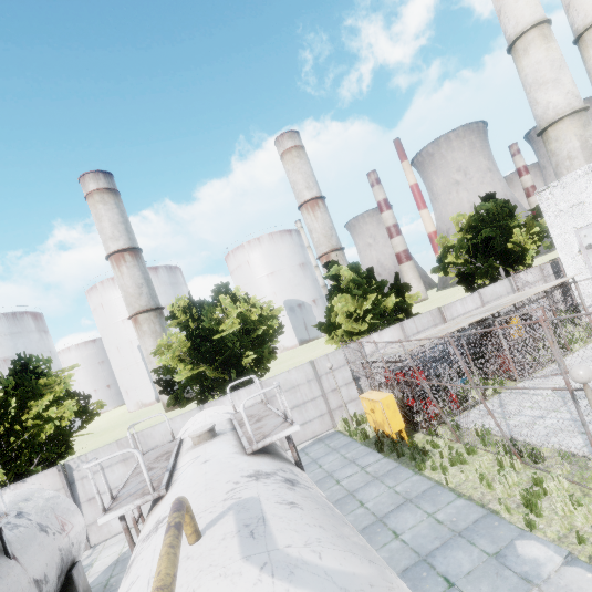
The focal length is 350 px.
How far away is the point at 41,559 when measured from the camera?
319 inches

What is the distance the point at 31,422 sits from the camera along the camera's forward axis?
16.1 m

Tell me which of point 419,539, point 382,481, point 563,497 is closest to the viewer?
point 563,497

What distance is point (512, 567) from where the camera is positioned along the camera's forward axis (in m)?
6.13

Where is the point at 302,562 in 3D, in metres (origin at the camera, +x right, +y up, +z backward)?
(0.06, -2.13, -2.70)

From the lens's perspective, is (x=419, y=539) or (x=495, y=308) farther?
(x=495, y=308)

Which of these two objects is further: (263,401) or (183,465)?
(263,401)

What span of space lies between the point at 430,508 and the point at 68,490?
14665 mm

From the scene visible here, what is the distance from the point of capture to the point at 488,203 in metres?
25.9

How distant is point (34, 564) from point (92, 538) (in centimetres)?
863

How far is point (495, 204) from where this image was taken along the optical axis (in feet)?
84.2

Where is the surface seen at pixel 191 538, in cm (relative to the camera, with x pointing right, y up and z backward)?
(-96, -225, -320)

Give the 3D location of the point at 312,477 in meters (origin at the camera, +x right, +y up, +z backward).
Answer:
(0.66, -7.03, -13.24)

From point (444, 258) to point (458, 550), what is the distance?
22.0m

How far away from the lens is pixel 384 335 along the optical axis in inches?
775

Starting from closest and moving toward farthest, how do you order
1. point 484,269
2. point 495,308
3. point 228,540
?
1. point 228,540
2. point 495,308
3. point 484,269

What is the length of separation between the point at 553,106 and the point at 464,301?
14258 millimetres

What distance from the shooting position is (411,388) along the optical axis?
1343 cm

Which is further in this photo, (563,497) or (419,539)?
(419,539)

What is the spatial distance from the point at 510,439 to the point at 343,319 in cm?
1189

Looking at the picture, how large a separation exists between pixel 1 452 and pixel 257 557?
60.7ft

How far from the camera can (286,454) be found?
6.97 meters

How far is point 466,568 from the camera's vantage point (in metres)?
6.52
